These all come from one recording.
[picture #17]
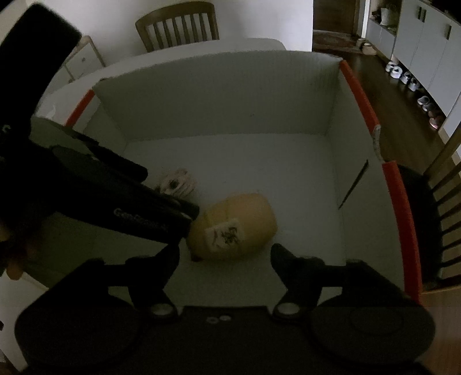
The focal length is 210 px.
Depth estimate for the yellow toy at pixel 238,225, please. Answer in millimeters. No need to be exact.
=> 145 mm
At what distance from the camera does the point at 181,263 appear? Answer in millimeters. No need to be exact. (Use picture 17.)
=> 191 mm
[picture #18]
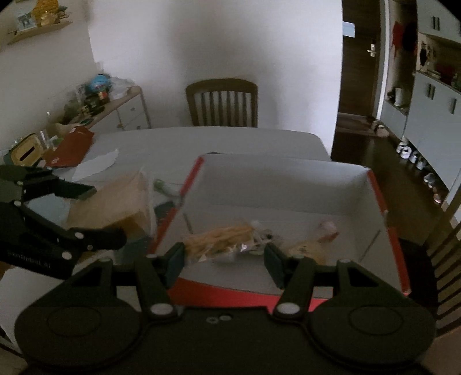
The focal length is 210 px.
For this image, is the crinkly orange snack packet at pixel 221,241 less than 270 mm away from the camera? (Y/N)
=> Y
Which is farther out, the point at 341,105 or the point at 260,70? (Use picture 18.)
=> The point at 341,105
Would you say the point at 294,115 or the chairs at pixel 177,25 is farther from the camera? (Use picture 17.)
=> The chairs at pixel 177,25
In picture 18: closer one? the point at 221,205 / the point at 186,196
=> The point at 186,196
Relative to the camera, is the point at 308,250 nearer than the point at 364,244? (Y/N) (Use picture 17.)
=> N
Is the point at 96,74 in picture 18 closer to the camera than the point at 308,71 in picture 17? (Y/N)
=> N
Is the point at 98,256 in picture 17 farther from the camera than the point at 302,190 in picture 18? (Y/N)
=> N
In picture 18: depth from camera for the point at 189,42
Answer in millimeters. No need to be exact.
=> 990 mm
